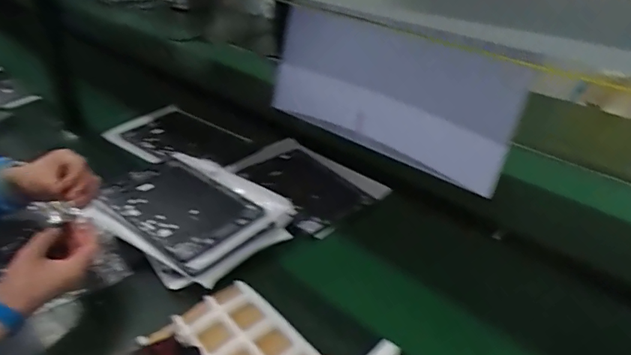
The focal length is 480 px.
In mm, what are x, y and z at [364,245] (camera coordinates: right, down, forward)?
(85, 119, 833)

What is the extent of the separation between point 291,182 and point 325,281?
202 mm

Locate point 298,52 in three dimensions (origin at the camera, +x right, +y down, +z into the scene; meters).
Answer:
(-0.028, -0.207, 0.792)

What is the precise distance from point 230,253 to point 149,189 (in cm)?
20.6

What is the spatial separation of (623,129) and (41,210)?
6.469ft

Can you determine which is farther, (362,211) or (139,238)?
(362,211)

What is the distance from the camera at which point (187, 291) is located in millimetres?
670

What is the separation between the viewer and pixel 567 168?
35.99 inches

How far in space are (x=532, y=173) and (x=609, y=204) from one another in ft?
0.50

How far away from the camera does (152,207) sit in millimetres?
763

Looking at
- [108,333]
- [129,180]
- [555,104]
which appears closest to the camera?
[108,333]

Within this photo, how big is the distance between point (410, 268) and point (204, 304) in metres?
0.39

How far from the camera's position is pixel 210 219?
750mm

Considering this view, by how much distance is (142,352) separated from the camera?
567 mm

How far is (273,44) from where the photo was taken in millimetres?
1601

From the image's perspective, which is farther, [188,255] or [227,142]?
[227,142]

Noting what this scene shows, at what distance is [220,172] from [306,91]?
0.714ft

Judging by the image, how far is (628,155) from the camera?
1893 mm

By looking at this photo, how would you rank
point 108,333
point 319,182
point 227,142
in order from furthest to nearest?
1. point 227,142
2. point 319,182
3. point 108,333

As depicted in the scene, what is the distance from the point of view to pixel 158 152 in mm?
995

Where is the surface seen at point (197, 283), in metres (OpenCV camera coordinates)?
(-0.165, 0.148, 0.663)

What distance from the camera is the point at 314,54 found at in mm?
745
